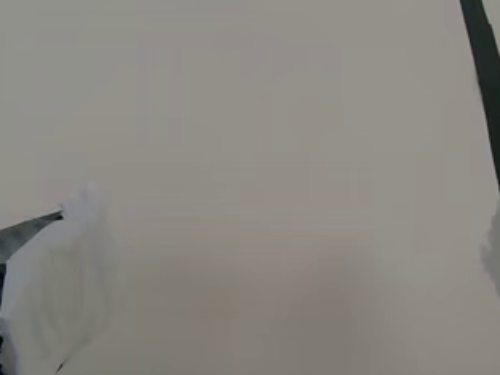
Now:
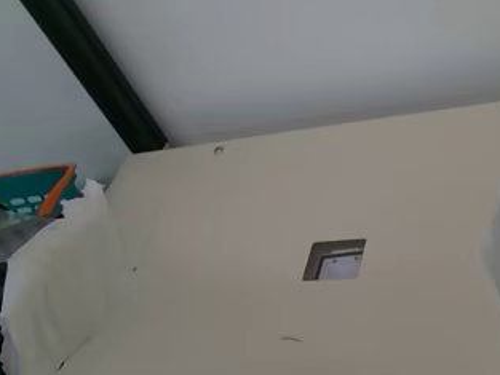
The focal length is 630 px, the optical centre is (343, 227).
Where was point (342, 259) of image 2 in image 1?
out of view
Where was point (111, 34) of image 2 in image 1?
out of view
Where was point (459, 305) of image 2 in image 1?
[86, 188]
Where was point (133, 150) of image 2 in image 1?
out of view
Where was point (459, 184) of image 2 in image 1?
[123, 35]
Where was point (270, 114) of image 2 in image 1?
out of view
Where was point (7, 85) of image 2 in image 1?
out of view
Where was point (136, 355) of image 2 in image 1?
out of view
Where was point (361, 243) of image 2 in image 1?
out of view
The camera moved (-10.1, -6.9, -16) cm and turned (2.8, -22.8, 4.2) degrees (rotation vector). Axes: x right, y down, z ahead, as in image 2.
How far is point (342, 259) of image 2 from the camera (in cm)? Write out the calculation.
Match in image 1: out of view, so can't triangulate
Depth by eye ~ 64.6 cm
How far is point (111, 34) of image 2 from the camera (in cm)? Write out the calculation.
Match in image 1: out of view, so can't triangulate
Depth by eye ~ 82.9 cm
